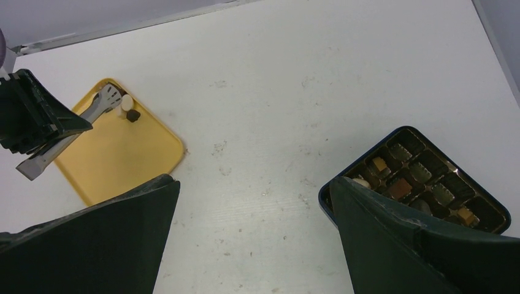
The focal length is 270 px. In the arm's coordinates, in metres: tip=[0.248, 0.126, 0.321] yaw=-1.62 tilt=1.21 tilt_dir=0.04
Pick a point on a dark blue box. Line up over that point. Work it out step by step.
Dark blue box: pixel (430, 143)
Where the gripper would land: (297, 217)
Error right in the image ≈ 0.201 m
Error up in the image ≈ 0.097 m
Image right, in the arm's axes = (cos(yaw), sin(yaw)) = (cos(-1.62), sin(-1.62)) = (-0.049, -0.999)
Image up, in the arm's axes = (-sin(yaw), cos(yaw)) = (0.999, -0.049)
Move = error right × image right + error up × image up = 0.201 × (-0.049, -0.999) + 0.097 × (0.999, -0.049) = (0.087, -0.206) m
Target = tip + move = (0.248, 0.126) + (0.087, -0.206) = (0.335, -0.080) m
Distance to move = √(0.087² + (-0.206)²) = 0.224 m
Lined up to begin with (within 0.02 m)? 0.224 ≥ 0.02, so no
